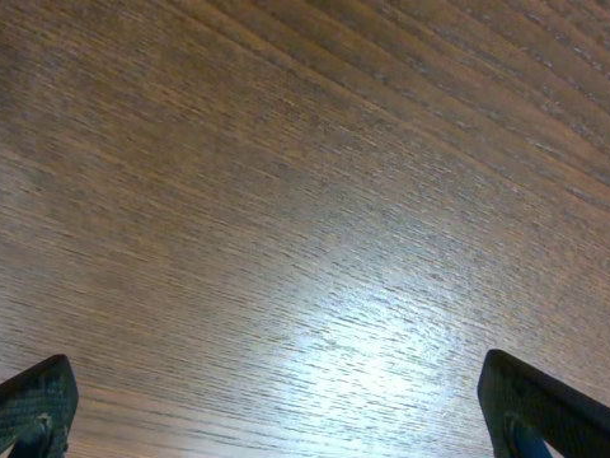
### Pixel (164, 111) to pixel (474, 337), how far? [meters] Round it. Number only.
0.15

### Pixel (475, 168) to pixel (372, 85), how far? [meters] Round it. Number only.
0.04

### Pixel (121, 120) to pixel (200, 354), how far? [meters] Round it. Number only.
0.09

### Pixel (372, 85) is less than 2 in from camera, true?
no

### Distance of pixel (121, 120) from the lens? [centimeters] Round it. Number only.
12

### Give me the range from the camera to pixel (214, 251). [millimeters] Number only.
138

